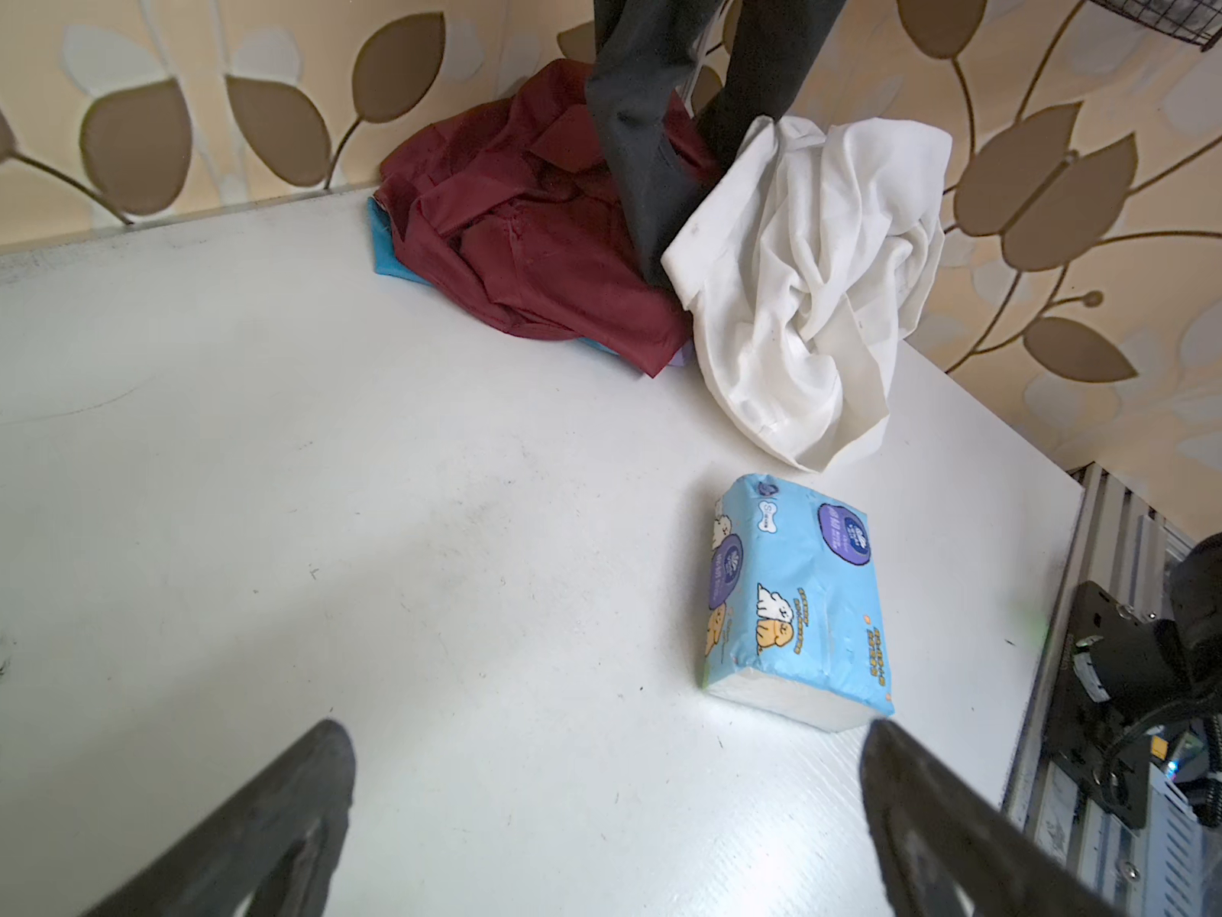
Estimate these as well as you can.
nearer to lens (the maroon cloth near column 496, row 196 / the white cloth near column 802, row 259) - The white cloth.
true width of the blue tissue pack near column 796, row 635 - 106 mm.
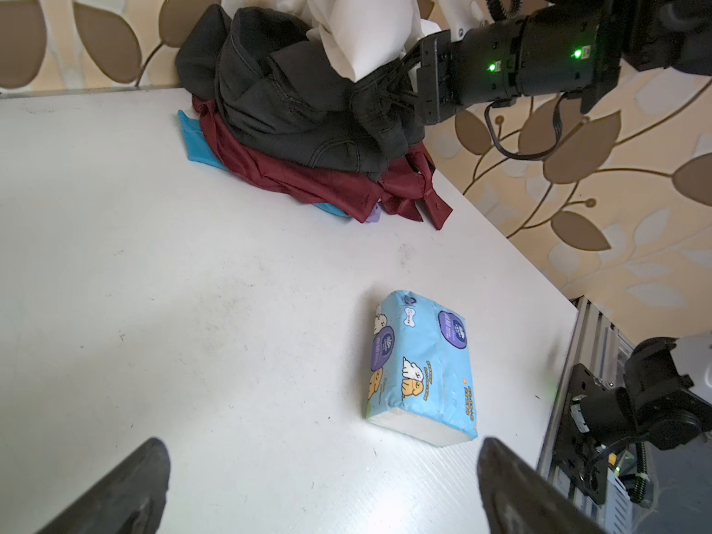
nearer to lens (the blue tissue pack near column 420, row 380 / the maroon cloth near column 348, row 190) - The blue tissue pack.
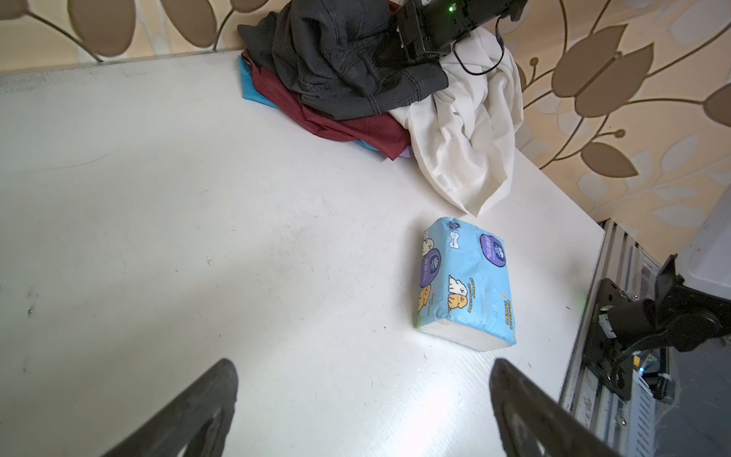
nearer to lens (the maroon cloth near column 379, row 130 / the blue tissue pack near column 465, row 302) - The blue tissue pack.
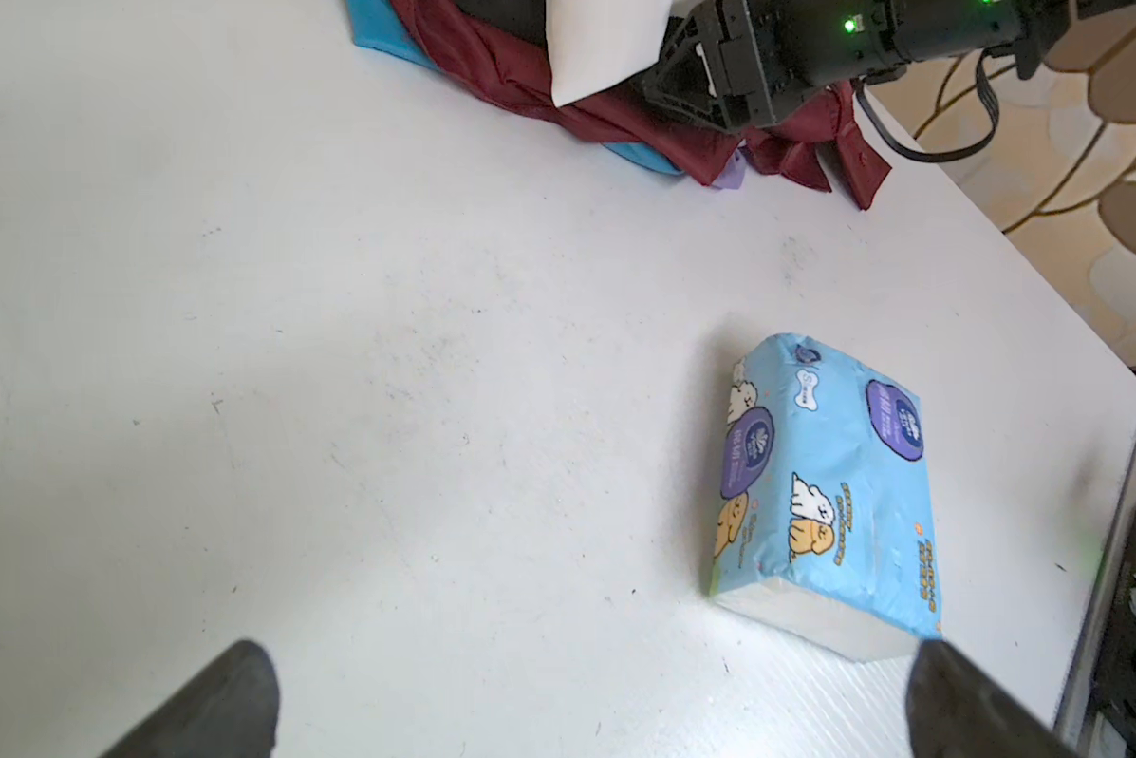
nearer to lens (the blue tissue pack near column 828, row 546 / the maroon cloth near column 498, row 67) - The blue tissue pack.
